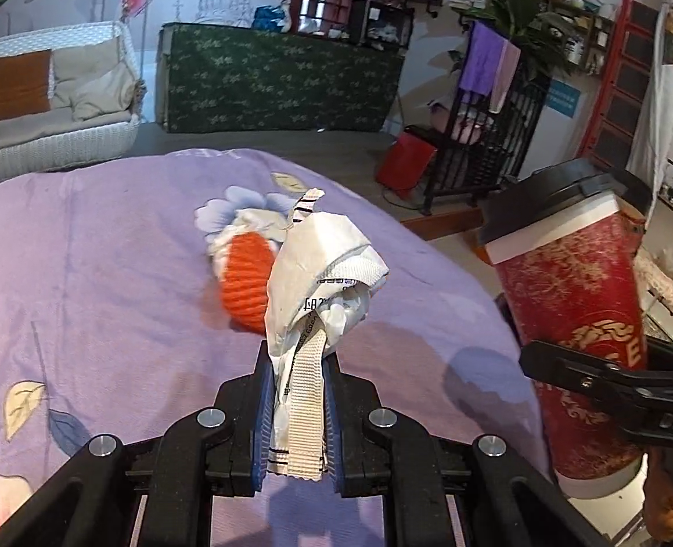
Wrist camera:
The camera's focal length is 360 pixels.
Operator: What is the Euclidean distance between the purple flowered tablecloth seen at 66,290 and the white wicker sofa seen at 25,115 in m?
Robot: 1.61 m
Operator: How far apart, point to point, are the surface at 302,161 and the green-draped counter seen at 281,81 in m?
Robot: 0.77 m
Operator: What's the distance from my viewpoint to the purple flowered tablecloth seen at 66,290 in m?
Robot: 0.26 m
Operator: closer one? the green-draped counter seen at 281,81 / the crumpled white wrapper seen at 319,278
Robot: the crumpled white wrapper
